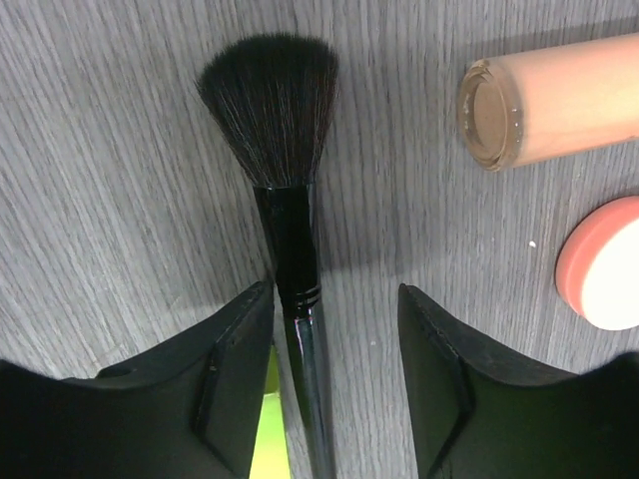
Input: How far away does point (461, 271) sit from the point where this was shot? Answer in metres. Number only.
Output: 0.165
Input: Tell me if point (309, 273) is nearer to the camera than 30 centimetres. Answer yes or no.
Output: yes
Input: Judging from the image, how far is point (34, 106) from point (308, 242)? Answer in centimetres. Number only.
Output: 8.2
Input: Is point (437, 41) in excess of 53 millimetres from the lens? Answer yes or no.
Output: yes
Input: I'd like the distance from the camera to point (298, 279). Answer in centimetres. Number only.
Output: 14.2
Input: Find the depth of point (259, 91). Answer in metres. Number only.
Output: 0.118
